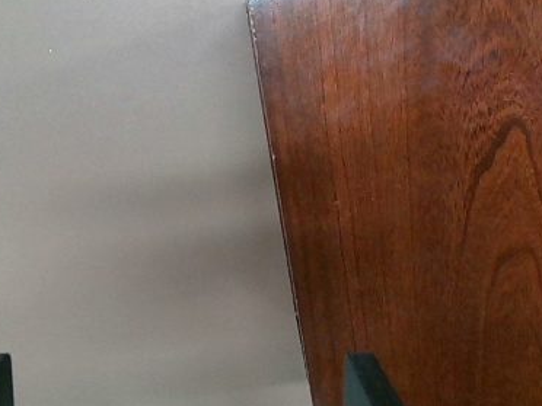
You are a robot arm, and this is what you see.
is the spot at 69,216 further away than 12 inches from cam Yes.
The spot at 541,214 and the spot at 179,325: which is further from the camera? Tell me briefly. The spot at 179,325 is farther.
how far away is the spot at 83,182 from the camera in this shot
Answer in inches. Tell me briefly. It's roughly 23.1 inches from the lens.
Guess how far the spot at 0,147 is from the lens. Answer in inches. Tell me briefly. Estimated at 22.5 inches.
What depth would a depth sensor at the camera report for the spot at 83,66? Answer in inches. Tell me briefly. I'd estimate 21.8 inches.
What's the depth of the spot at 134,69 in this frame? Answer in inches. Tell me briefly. Roughly 21.9 inches.
